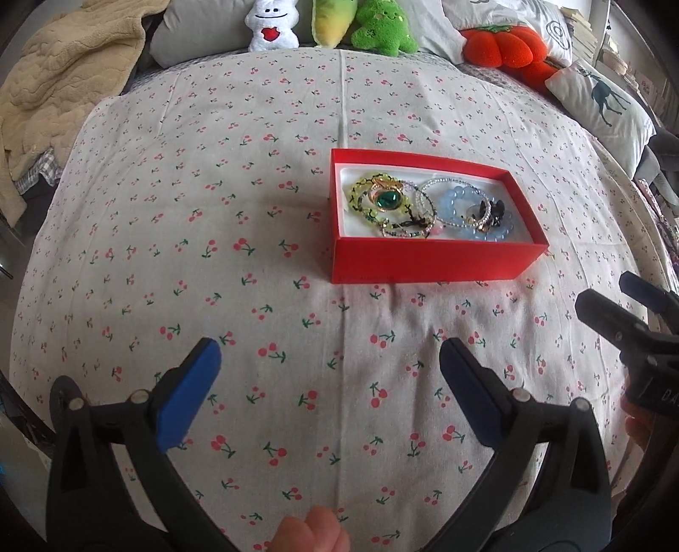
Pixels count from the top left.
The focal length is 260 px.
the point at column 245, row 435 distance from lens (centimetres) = 14
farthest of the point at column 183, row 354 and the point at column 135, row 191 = point at column 135, row 191
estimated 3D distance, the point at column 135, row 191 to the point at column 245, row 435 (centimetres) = 29
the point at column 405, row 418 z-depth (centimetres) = 15
